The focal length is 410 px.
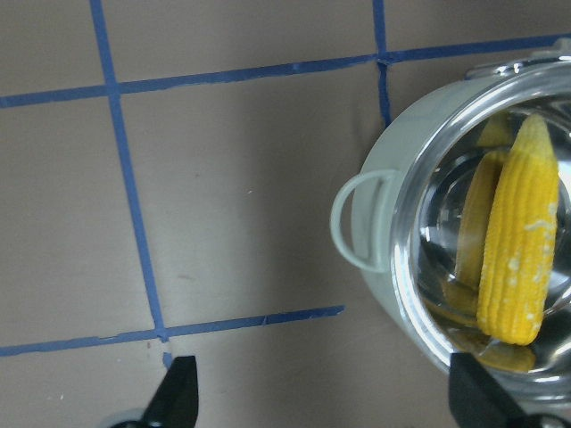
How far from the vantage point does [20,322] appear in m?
0.403

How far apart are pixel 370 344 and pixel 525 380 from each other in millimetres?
148

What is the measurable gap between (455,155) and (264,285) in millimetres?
214

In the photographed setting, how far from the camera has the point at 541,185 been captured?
314 millimetres

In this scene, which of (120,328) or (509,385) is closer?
(509,385)

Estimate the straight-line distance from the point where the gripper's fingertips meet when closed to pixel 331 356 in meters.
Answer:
0.279

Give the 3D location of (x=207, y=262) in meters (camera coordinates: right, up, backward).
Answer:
(-0.080, -0.048, -0.401)

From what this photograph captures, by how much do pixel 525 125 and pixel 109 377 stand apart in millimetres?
451

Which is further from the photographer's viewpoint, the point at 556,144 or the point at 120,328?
the point at 120,328

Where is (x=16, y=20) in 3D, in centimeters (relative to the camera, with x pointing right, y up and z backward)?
(-23.6, 16.7, -35.5)

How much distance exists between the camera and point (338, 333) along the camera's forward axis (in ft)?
1.376

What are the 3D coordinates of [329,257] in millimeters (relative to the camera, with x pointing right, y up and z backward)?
(39, -43, -404)

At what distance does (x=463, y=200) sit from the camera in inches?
14.50

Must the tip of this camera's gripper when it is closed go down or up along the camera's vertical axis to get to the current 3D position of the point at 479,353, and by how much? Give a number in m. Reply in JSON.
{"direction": "down", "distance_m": 0.054}

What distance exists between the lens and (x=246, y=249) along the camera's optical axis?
15.73 inches

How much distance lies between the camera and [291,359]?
1.386 ft

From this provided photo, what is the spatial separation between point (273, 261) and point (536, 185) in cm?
23.3

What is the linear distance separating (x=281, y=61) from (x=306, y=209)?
13.7 cm

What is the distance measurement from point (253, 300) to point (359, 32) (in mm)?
269

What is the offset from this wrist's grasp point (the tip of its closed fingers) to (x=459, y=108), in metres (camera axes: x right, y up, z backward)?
(0.095, 0.125, -0.100)

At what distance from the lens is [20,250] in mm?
391

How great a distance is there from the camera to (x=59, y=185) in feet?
1.251

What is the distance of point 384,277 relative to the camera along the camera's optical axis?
30.1cm

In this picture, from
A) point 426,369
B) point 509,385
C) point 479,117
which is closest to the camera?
point 479,117

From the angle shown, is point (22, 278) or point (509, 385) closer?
point (509, 385)

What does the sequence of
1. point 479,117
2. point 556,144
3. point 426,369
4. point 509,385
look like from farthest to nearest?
point 426,369
point 556,144
point 509,385
point 479,117

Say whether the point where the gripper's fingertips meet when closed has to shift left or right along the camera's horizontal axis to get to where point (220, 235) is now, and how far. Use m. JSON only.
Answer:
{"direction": "left", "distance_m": 0.078}
